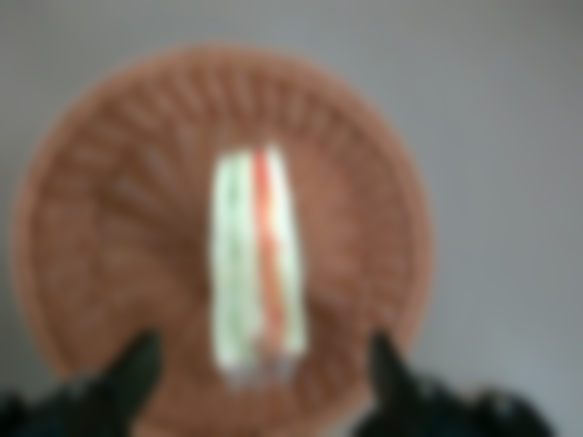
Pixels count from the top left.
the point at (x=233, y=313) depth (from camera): 185 mm
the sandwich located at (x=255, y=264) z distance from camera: 195 mm
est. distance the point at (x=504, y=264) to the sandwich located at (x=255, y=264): 244 mm
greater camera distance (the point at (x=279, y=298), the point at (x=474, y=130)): The point at (x=474, y=130)
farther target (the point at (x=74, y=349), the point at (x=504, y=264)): The point at (x=504, y=264)
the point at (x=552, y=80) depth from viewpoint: 300 mm
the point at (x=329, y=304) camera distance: 293 mm
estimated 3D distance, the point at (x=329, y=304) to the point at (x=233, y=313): 126 mm
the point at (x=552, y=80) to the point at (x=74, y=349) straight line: 440 mm
